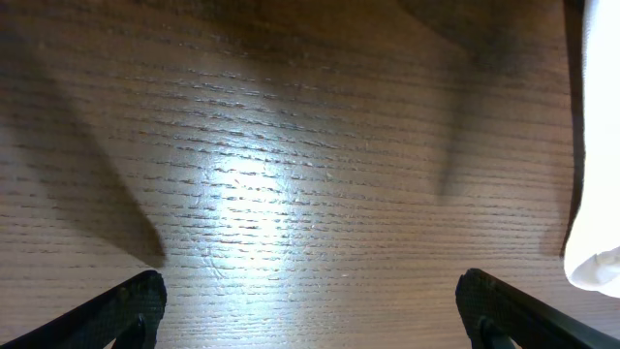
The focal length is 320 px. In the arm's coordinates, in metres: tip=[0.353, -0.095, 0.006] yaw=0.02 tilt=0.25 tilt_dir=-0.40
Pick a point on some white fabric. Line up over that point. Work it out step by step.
White fabric: pixel (593, 246)
Spot straight below the gripper: (298, 246)
Error right in the image ~ 0.142 m
Error up in the image ~ -0.028 m
Image right, in the arm's axes = (cos(yaw), sin(yaw)) = (cos(0.02), sin(0.02)) = (1.000, 0.020)
Image up, in the arm's axes = (-sin(yaw), cos(yaw)) = (-0.020, 1.000)
Move = error right * image right + error up * image up = 0.142 * (1.000, 0.020) + (-0.028) * (-0.020, 1.000) = (0.143, -0.025) m
Target = tip + move = (0.353, -0.095) + (0.143, -0.025) = (0.496, -0.120) m
Distance to move = sqrt(0.143**2 + (-0.025)**2) = 0.145 m
Lined up before the move (within 0.02 m)? 0.145 >= 0.02, so no
